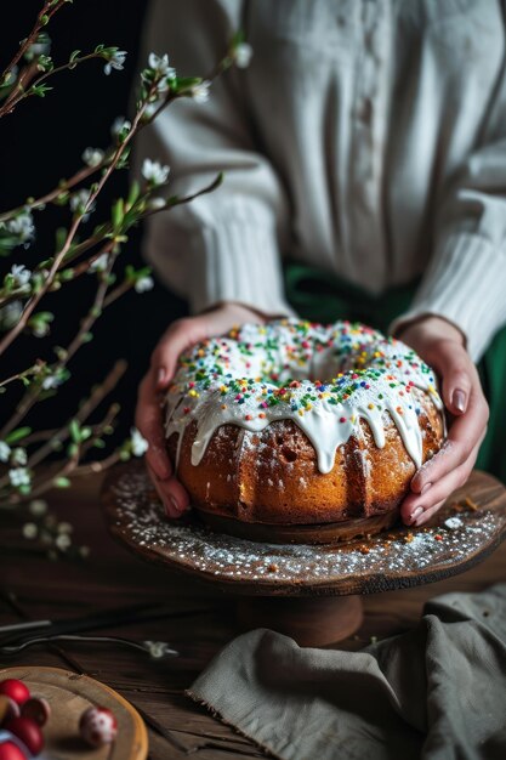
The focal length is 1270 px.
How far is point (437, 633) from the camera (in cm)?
103.9
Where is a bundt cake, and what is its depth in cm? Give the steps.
Pixel: (301, 429)
Endpoints: (168, 438), (442, 421)
Apparent size = √((442 - 168)² + (438 - 421)²) = 275 px
True size ≈ 23.5 cm
Distance = focal length × true size / apparent size = 1270 × 23.5 / 275 = 108.5 cm
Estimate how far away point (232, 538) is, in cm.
109.0
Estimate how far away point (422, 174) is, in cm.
140.9
